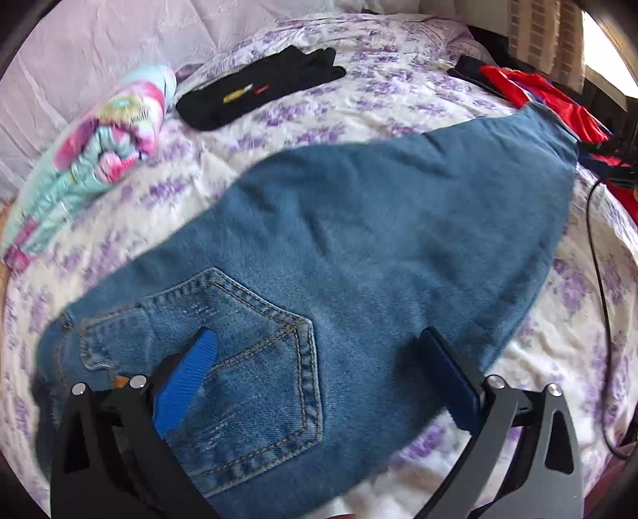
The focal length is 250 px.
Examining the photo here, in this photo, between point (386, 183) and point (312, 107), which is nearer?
point (386, 183)

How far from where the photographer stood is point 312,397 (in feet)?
0.275

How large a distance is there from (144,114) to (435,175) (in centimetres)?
34.8

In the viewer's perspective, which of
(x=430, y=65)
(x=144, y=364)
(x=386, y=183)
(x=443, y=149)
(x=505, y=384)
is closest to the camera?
(x=505, y=384)

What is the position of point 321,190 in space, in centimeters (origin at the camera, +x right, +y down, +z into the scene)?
(0.3, -4.1, 13.6)

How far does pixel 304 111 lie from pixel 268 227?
0.219 m

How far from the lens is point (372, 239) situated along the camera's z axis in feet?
0.410

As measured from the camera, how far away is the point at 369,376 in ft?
0.295

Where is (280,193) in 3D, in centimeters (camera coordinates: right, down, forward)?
(-2.1, -4.0, 13.7)

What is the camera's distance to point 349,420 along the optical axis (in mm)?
77

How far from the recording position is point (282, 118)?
26.4 centimetres

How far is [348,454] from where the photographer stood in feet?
0.223

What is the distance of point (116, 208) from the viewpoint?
0.649 ft

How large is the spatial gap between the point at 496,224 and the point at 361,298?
0.106 metres

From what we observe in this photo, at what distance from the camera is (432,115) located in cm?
23.2

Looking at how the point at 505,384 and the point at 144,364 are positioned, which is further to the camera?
the point at 144,364

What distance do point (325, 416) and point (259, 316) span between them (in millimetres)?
50
